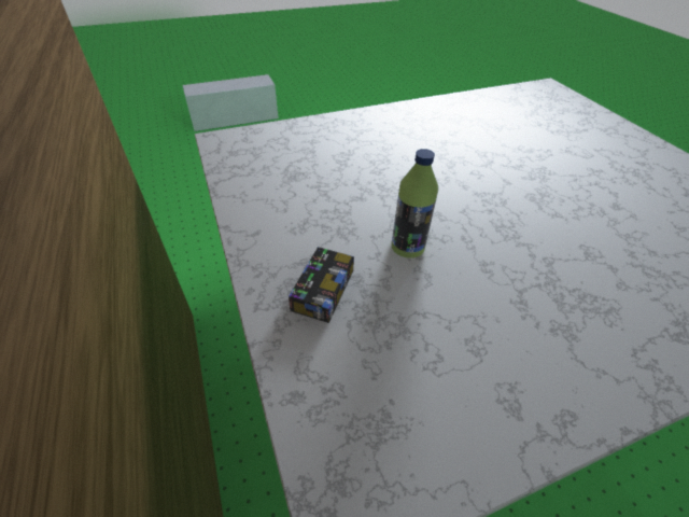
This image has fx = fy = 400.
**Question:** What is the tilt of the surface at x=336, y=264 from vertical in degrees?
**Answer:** 90 degrees

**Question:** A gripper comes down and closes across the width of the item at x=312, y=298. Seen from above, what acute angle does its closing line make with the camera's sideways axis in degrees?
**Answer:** 19 degrees

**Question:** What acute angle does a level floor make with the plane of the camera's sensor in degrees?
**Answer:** 44 degrees

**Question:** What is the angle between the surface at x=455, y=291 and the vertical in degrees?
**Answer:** 90 degrees

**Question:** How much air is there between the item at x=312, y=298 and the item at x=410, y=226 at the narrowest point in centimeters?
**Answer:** 9 cm

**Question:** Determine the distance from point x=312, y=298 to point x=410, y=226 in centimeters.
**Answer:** 21 cm

